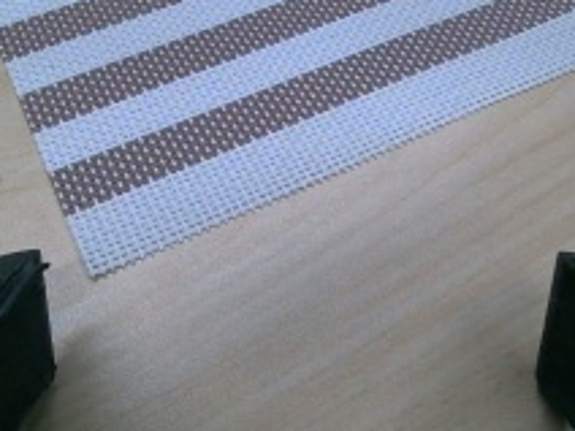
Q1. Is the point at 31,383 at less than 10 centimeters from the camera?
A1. Yes

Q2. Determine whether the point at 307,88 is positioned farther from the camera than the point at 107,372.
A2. Yes

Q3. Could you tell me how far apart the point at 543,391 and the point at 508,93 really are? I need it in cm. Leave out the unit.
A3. 6.8

